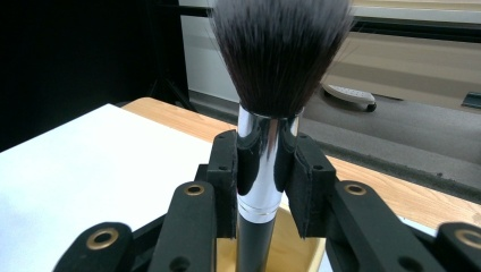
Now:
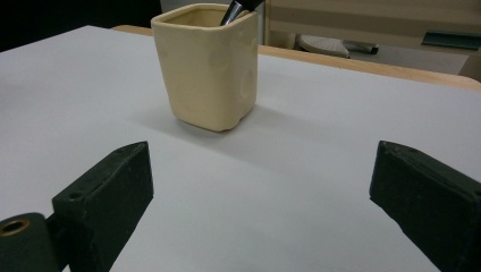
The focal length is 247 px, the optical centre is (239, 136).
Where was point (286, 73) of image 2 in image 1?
hidden
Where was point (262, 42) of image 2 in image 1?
hidden
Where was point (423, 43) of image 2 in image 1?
[463, 104]
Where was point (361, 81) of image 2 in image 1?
hidden
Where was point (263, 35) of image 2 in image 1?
hidden
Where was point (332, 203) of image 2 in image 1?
out of view
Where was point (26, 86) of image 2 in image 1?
[26, 218]
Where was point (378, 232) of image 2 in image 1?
out of view
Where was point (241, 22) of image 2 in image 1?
out of view
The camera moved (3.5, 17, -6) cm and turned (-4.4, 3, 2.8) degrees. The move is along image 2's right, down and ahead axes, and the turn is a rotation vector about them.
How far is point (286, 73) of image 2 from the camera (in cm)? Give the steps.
Match in image 1: hidden, so can't triangulate
Estimated depth ~ 37.3 cm
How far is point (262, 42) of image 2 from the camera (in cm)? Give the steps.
Match in image 1: hidden, so can't triangulate
Estimated depth ~ 148.2 cm
